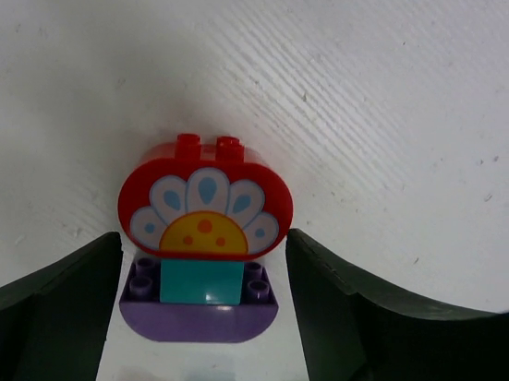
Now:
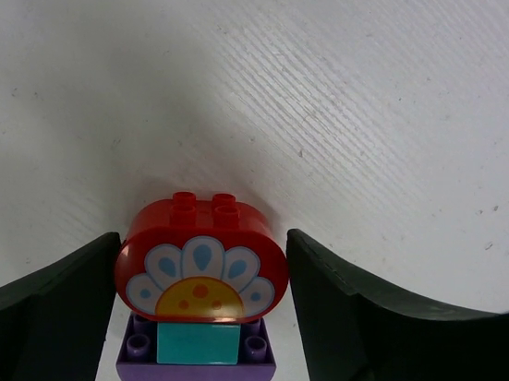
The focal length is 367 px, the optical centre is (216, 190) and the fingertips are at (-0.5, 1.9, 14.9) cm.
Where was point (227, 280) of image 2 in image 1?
[232, 215]
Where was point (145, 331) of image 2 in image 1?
[148, 275]
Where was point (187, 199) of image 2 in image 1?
[191, 139]
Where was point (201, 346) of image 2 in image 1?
[205, 285]
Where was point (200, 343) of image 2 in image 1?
[204, 282]
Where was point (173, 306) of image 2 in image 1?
[177, 242]
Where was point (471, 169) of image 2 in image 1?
[473, 117]
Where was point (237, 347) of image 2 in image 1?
[240, 287]
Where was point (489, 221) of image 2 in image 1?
[489, 172]
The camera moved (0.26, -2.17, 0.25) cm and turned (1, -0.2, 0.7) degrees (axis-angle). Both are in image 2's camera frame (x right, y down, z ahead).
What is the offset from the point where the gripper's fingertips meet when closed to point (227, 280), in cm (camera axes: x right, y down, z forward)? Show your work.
Match in image 1: (232, 215)
Lens distortion: small
Corrected for the turn = (232, 215) rotated by (-1, 0.2, -0.7) degrees = (234, 221)
Shift in y = 221 - 280 = -59 px
Pixels from centre = 221 - 190 = 31 px
Depth = (focal length * move down - pixels from centre * move ahead) / shift = (367 * (-2.17) - 31 * 0.25) / (-59) = (-796.39 - 7.75) / (-59) = -804.14 / (-59) = 13.6 cm
Right of the camera = (x - centre x) * depth / focal length = (227 - 216) * 13.6 / 367 = 0.4 cm
Down from the camera = (y - centre y) * depth / focal length = (280 - 190) * 13.6 / 367 = 3.3 cm
Offset = (right, down, depth) - fingertips = (0.4, 3.3, 13.6) - (-0.5, 1.9, 14.9) = (0.9, 1.4, -1.3) cm
Between the fingers? yes
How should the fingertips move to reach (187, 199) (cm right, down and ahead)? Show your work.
Match in image 1: (191, 139)
Lens distortion: small
Corrected for the turn = (191, 139) rotated by (-1, 0.2, -0.7) degrees = (192, 146)
Shift in y = 146 - 199 = -53 px
Pixels from centre = 146 - 190 = -44 px
Depth = (focal length * move down - pixels from centre * move ahead) / shift = (367 * (-2.17) - (-44) * 0.25) / (-53) = (-796.39 - (-11)) / (-53) = -785.39 / (-53) = 14.8 cm
Right of the camera = (x - centre x) * depth / focal length = (187 - 216) * 14.8 / 367 = -1.2 cm
Down from the camera = (y - centre y) * depth / focal length = (199 - 190) * 14.8 / 367 = 0.4 cm
Offset = (right, down, depth) - fingertips = (-1.2, 0.4, 14.8) - (-0.5, 1.9, 14.9) = (-0.7, -1.5, -0.1) cm
Between the fingers? maybe
